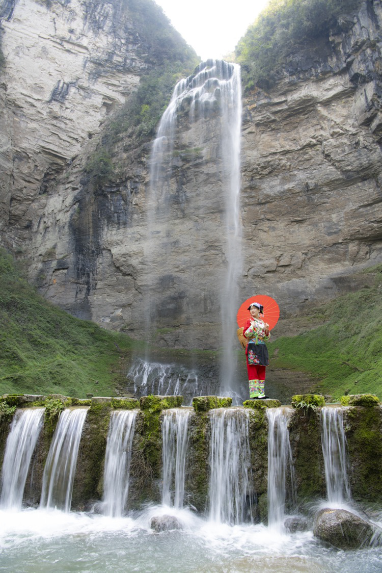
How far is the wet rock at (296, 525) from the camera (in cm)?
545.3
